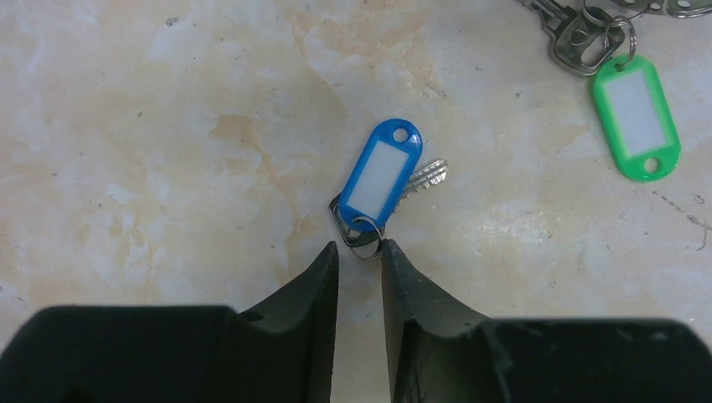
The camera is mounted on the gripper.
Input: In a horizontally flipped copy of this photo, which side of the blue-tagged key at (391, 153) would the silver key at (574, 34) be on: left or right?
Output: left
Input: If a sideways scanning beam hits the silver key at (574, 34) after the blue-tagged key at (391, 153), is it travelling toward the left or right?
Output: right
Input: If a waterline drawn on the image rose steadily from its bottom edge, which of the blue-tagged key at (391, 153) or the silver key at (574, 34) would it reach first?
Output: the blue-tagged key
